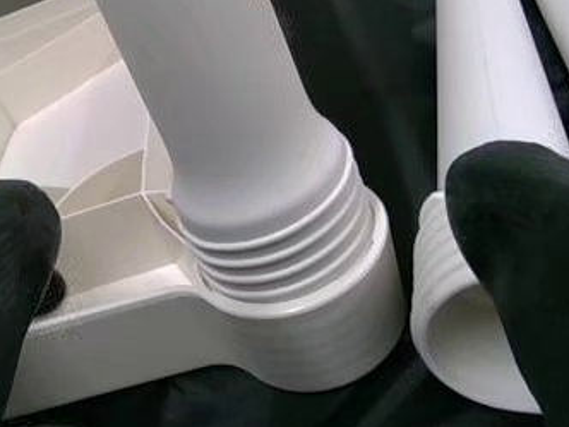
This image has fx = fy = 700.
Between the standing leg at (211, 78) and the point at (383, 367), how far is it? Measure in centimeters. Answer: 10.5 centimetres
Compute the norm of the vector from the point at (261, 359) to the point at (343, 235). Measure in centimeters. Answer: I get 4.6 centimetres.
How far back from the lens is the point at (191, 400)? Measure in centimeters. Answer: Approximately 21.9 centimetres.
